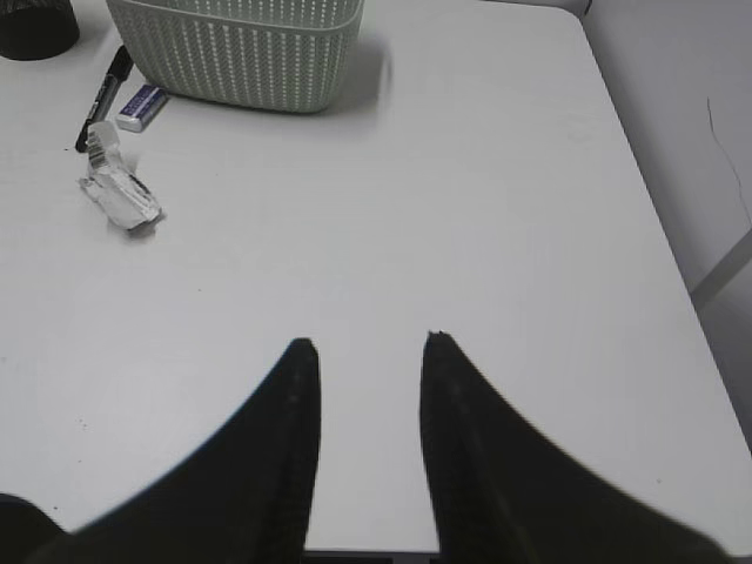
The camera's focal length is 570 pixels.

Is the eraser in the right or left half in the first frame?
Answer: left
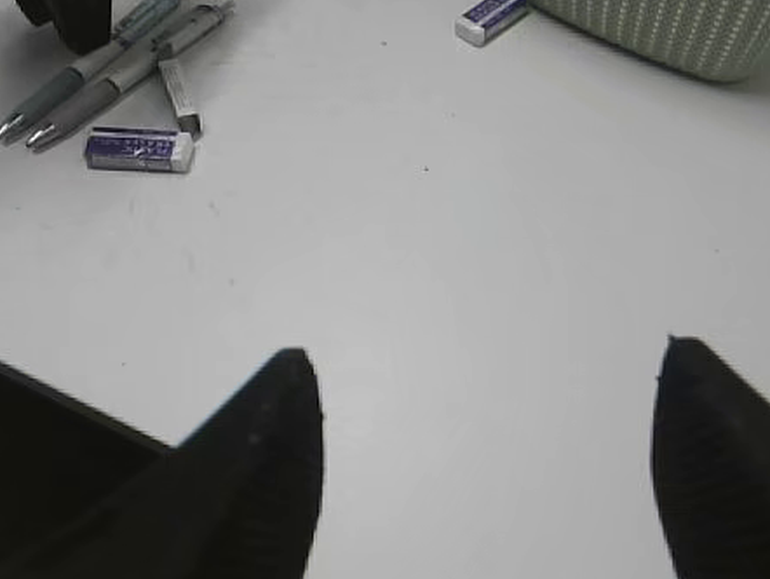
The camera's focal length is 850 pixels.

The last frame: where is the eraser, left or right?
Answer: right
